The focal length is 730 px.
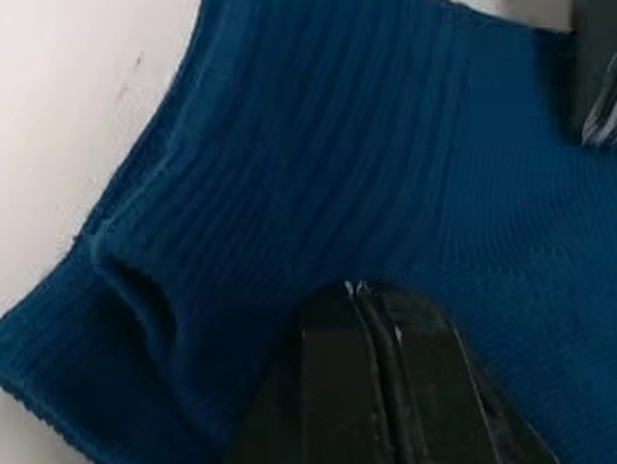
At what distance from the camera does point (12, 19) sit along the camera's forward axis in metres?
0.132

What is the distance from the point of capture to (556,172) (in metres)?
0.111

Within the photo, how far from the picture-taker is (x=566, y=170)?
111 millimetres

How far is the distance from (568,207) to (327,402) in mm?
59

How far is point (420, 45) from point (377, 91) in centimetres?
1.2

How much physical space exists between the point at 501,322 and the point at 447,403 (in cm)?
3.3

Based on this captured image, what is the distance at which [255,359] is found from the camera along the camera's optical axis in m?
0.087

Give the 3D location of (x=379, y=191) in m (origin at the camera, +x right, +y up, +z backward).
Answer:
(0.010, 0.006, -0.104)

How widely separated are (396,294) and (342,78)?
37 millimetres

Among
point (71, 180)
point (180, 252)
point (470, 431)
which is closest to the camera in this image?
point (470, 431)

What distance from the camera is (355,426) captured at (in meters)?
0.064

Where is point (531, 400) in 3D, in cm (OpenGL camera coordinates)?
(2.7, -2.0, -8.9)

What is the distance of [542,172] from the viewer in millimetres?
111

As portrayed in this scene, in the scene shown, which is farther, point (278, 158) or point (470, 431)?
point (278, 158)

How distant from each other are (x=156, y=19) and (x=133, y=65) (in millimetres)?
11

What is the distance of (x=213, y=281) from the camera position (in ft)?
0.283

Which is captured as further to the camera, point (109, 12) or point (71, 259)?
point (109, 12)

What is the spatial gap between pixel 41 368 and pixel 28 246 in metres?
0.033

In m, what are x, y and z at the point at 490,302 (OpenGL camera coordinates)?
(0.024, -0.009, -0.099)

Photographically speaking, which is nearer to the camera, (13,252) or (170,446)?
(170,446)

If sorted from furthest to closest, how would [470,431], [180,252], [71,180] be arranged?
[71,180], [180,252], [470,431]

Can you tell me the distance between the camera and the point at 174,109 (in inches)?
4.08

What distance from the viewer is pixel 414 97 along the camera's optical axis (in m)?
0.112
